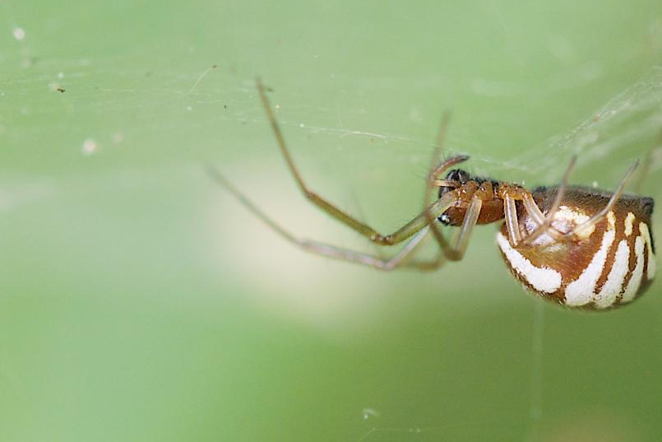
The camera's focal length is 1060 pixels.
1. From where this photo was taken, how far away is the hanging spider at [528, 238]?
~2.7 cm
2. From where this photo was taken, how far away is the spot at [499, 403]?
~3.4 cm
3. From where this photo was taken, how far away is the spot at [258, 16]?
~3.1 cm
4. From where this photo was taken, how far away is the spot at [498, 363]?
~3.5 cm
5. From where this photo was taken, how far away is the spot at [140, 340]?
~3.3 cm
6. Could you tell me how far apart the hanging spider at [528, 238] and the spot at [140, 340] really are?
~1.3 cm
